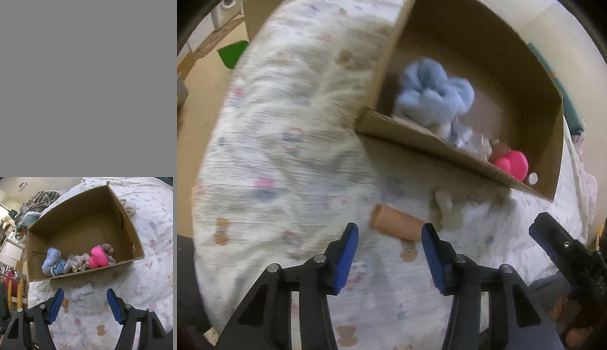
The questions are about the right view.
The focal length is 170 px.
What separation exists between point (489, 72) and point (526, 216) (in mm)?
261

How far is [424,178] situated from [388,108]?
8.3cm

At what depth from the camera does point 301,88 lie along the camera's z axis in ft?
0.484

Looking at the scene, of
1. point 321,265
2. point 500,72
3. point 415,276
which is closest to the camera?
point 321,265

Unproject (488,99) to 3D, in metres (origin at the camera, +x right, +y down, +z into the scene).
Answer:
(0.154, -0.132, 0.204)

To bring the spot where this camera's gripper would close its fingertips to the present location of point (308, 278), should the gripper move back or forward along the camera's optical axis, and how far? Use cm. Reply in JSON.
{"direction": "back", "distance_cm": 7.2}

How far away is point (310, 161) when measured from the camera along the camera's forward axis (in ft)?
0.418

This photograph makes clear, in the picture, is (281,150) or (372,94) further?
(281,150)

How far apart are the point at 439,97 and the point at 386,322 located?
207mm

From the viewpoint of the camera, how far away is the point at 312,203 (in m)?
0.130

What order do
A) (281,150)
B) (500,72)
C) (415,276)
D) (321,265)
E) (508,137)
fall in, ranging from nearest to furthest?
(321,265)
(281,150)
(415,276)
(500,72)
(508,137)

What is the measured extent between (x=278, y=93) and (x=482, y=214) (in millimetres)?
266

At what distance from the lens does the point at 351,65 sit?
0.546 feet

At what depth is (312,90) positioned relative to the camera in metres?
0.155

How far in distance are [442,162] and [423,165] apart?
0.086 ft

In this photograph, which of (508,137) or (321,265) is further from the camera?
(508,137)

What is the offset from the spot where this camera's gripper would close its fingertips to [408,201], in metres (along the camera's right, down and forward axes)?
(0.018, -0.017, 0.030)

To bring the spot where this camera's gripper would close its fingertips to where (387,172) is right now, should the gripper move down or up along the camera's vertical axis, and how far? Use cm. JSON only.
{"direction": "up", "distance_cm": 4.5}

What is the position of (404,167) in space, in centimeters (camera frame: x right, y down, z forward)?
(1.5, -1.5, 16.2)

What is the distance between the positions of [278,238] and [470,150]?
0.207m

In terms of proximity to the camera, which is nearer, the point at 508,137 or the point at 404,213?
the point at 404,213

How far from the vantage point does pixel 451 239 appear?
0.564 ft

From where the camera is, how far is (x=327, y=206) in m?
0.134

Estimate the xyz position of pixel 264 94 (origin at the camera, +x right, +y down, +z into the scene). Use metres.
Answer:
(-0.136, -0.095, 0.122)

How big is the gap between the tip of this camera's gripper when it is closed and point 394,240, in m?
0.026

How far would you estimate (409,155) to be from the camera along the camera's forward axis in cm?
16.5

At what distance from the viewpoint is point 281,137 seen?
0.393 ft
